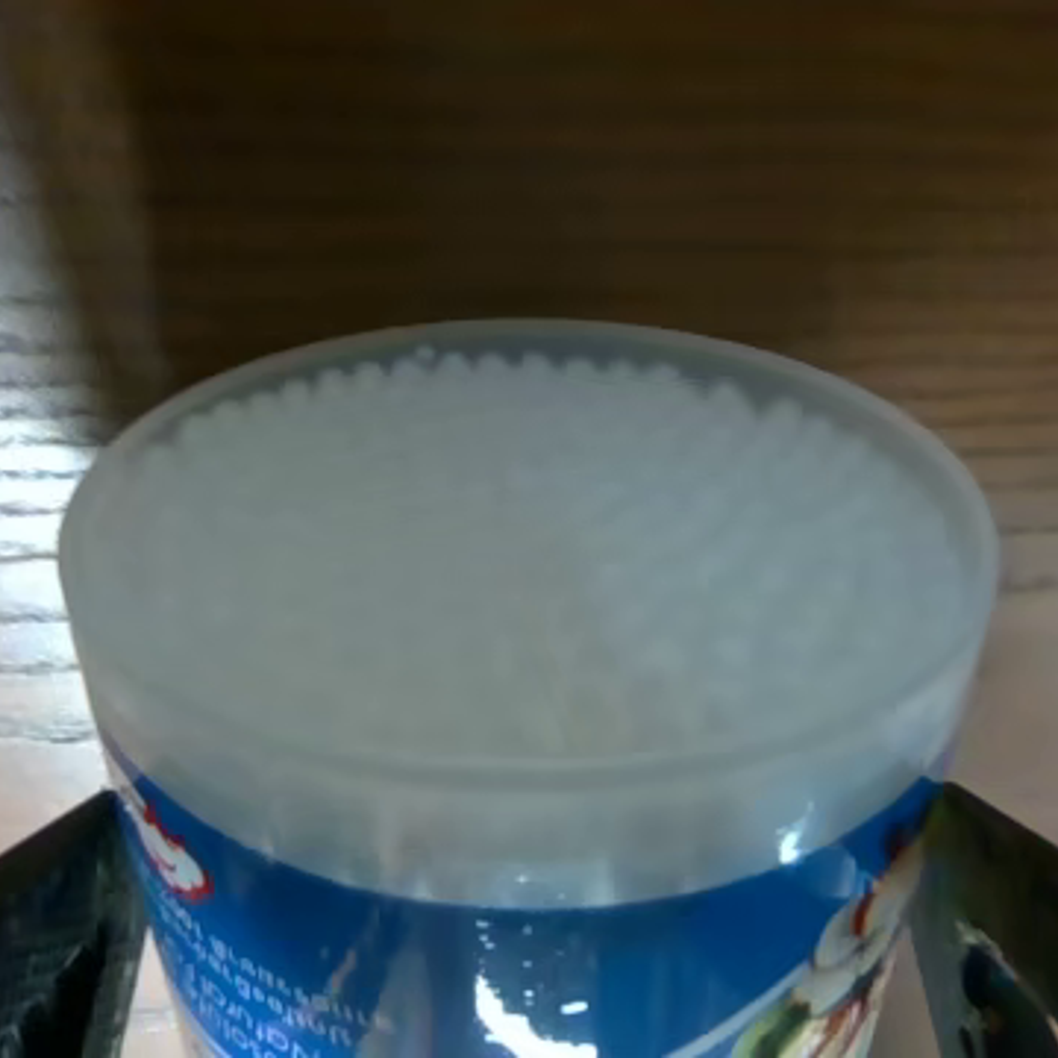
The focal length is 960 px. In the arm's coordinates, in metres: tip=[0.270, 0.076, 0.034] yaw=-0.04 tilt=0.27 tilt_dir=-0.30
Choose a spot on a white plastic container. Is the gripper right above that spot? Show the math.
White plastic container: at (568, 915)
Where the gripper would land: (427, 616)
Offset right in the picture ≈ 0.000 m
Offset up in the picture ≈ 0.017 m (as if seen from straight overhead; perspective puts the point's pixel below the landing spot)
Picture right, in the arm's axes = (cos(yaw), sin(yaw)) = (cos(-0.04), sin(-0.04)) = (0.999, -0.040)
Picture up, in the arm's axes = (-sin(yaw), cos(yaw)) = (0.040, 0.999)
Move = offset right × picture right + offset up × picture up = 0.000 × (0.999, -0.040) + 0.017 × (0.040, 0.999) = (0.001, 0.017) m
New position = tip + move = (0.270, 0.076) + (0.001, 0.017) = (0.271, 0.093) m
Distance to move = √(0.001² + 0.017²) = 0.017 m
Lined up (within 0.02 m)? 0.017 < 0.02, so yes
